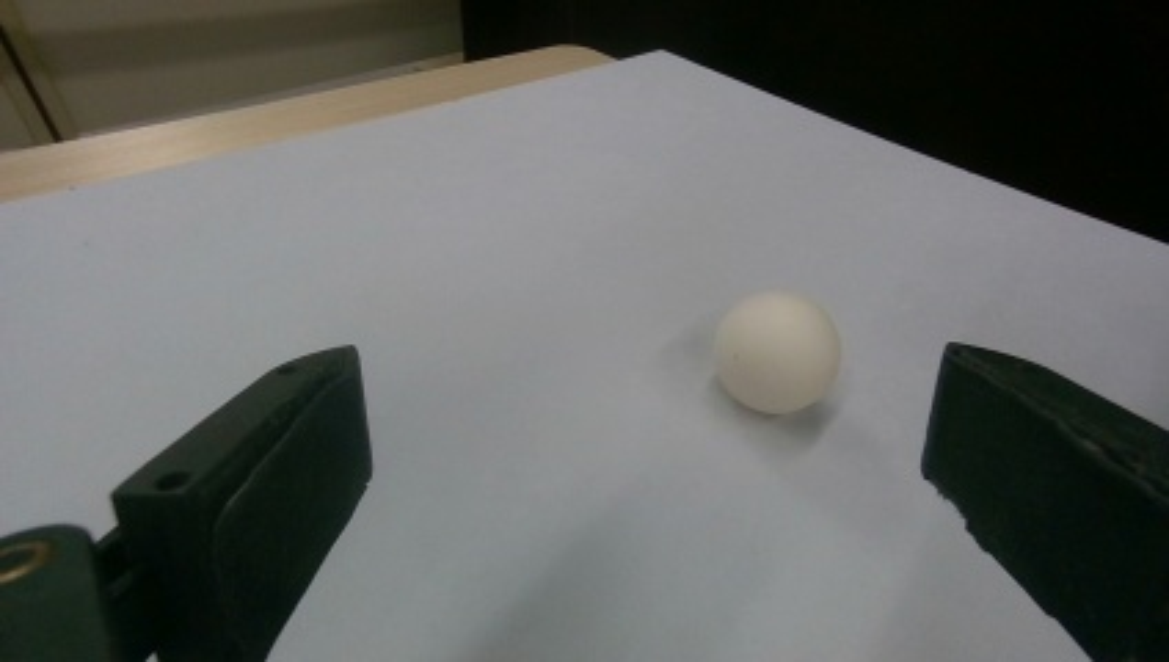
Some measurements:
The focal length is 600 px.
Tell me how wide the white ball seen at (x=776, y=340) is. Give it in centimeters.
3.7 cm
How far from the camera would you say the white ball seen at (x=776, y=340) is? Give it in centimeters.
18.1 cm
